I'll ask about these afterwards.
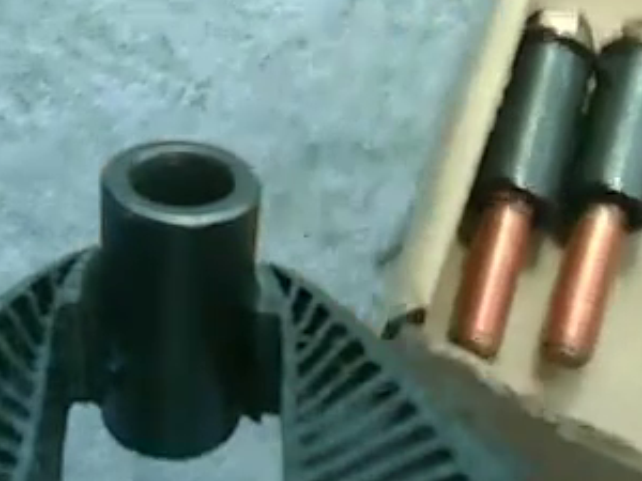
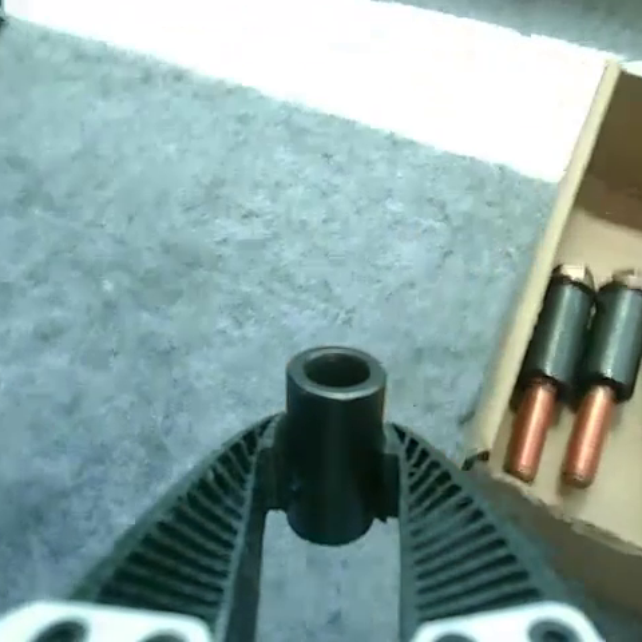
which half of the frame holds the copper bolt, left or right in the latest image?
Right
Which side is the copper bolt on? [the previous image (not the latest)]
Right
